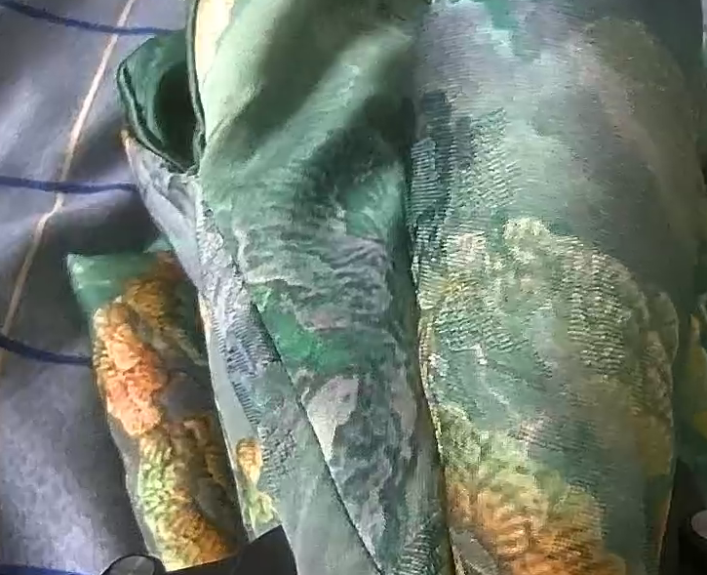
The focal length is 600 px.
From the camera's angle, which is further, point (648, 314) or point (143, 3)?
point (143, 3)

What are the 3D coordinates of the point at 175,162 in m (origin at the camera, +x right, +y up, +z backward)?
(-0.033, 0.022, -0.105)

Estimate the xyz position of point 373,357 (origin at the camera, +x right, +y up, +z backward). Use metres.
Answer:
(0.002, -0.009, -0.075)

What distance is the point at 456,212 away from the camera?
7.3cm

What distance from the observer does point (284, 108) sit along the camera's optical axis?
9.1cm

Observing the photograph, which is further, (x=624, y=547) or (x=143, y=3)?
(x=143, y=3)

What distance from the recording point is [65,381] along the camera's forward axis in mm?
121

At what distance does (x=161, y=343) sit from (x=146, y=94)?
0.152 ft

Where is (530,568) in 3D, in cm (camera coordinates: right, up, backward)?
(1.8, -3.2, -6.1)

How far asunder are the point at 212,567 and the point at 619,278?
0.229 ft

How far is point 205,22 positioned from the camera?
0.097 meters

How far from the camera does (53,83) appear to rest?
0.141 metres

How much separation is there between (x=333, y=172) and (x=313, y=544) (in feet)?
0.163

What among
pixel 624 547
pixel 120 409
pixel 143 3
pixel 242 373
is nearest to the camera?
pixel 624 547

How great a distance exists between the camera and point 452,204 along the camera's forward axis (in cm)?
7.4

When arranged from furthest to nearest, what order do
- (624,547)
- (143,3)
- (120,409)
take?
(143,3) → (120,409) → (624,547)

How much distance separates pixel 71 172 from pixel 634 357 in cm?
13.1

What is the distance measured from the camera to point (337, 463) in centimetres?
7.2

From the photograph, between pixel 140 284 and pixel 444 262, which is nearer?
pixel 444 262

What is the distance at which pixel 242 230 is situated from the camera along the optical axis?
0.083 metres

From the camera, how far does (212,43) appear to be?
95 millimetres

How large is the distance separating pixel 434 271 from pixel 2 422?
0.098 meters

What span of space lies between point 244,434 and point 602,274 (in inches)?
2.20
